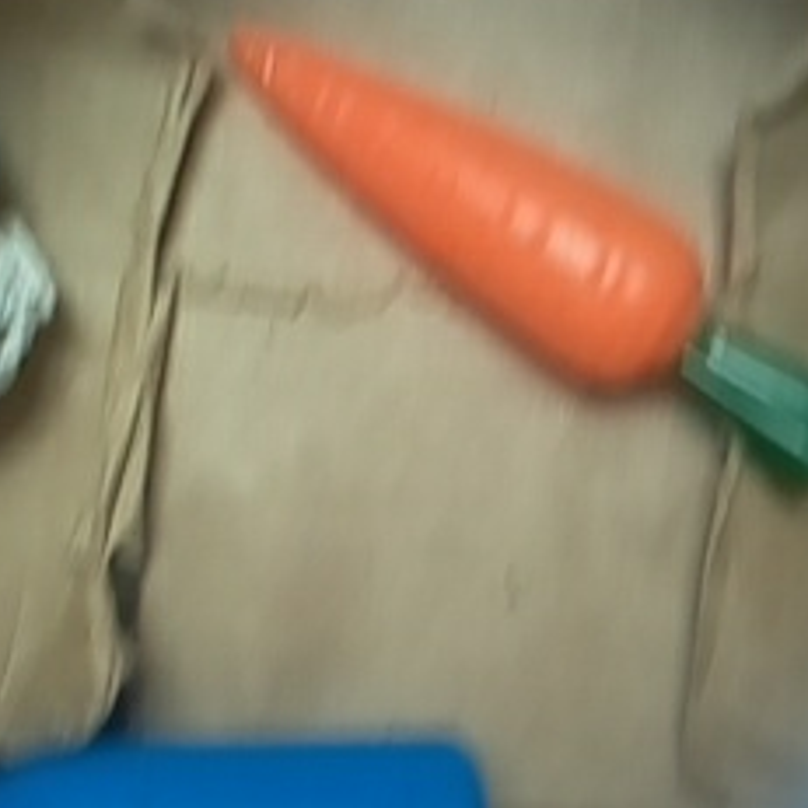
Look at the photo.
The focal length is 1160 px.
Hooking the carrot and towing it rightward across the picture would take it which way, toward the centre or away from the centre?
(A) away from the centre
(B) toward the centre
A
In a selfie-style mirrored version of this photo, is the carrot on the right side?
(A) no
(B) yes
A
